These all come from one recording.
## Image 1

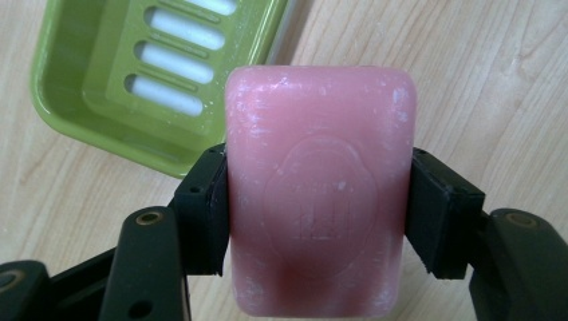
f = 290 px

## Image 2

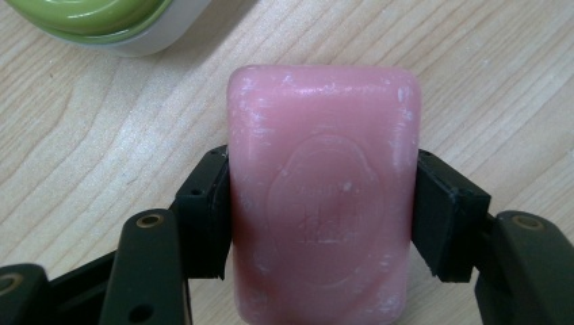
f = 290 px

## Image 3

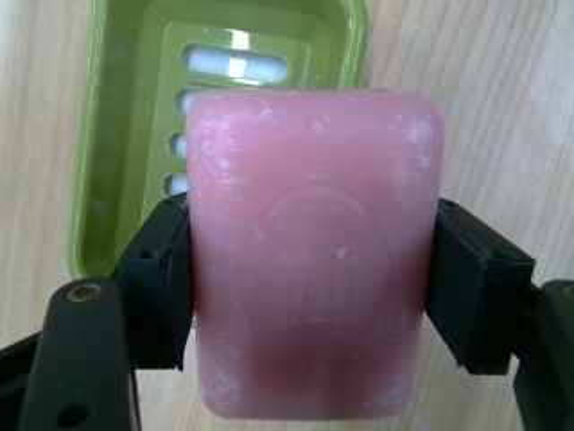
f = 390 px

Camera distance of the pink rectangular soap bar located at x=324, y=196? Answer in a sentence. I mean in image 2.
The distance between the lens and the pink rectangular soap bar located at x=324, y=196 is 6.9 centimeters.

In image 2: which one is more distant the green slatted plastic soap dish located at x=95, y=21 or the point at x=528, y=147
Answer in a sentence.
Checking the green slatted plastic soap dish located at x=95, y=21 against the point at x=528, y=147, the farther from the camera turns out to be the point at x=528, y=147.

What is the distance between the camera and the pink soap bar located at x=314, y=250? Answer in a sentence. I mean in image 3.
By my estimate, the pink soap bar located at x=314, y=250 is 6.9 centimeters from the camera.

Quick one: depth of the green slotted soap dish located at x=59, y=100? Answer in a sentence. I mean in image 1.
Seen from the camera, the green slotted soap dish located at x=59, y=100 lies at a depth of 12.9 centimeters.

